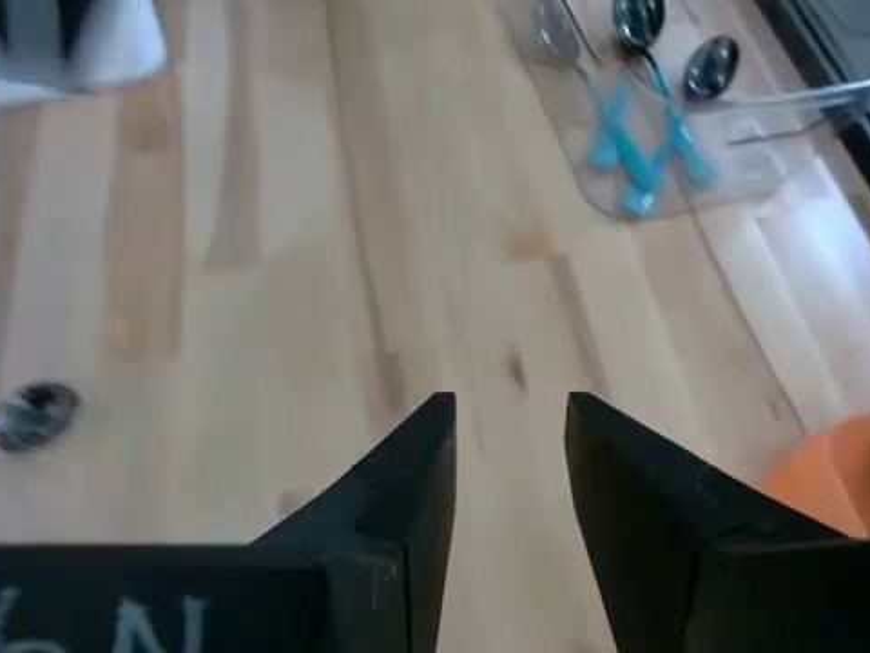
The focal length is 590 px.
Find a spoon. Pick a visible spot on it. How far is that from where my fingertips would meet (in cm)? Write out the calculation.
Where the fingertips would meet: pixel (525, 422), depth ≈ 10.9 cm
Spoon: pixel (711, 66), depth ≈ 41.8 cm
Ahead = object depth - fingertip depth = 41.8 - 10.9 = 30.9 cm
Right of the fingertips ≈ 16.4 cm
Down from the fingertips ≈ -20.1 cm
Distance = √(ahead² + right² + down²) = √(30.9² + 16.4² + (-20.1)²) = 40.3 cm
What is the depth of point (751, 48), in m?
0.459
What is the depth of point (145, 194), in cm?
34.9
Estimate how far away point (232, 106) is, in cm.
38.6
